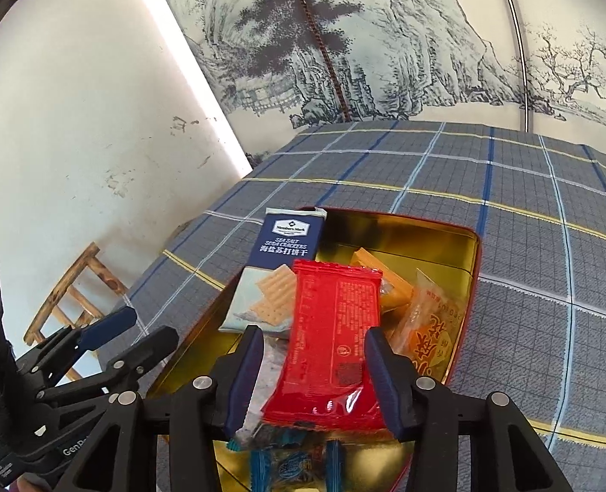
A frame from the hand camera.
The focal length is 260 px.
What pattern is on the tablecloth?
Plaid with crossing lines
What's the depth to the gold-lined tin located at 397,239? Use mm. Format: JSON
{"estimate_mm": 221}
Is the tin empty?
No, it holds snacks.
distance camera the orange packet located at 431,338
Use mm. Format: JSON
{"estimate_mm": 142}
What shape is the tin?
The tin is rectangular with rounded corners.
